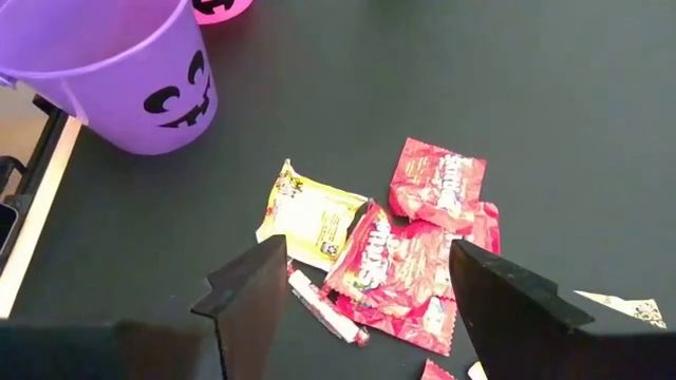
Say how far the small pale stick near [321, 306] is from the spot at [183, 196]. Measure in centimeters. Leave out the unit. 15.1
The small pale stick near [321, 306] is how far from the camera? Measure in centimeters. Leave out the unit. 24.2
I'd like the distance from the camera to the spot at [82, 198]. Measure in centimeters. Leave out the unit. 29.3
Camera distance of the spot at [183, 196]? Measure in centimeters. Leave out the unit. 29.1
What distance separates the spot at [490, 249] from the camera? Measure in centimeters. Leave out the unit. 26.2
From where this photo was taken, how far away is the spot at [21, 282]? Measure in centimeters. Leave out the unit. 26.3
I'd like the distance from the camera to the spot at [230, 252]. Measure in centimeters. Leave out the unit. 26.9
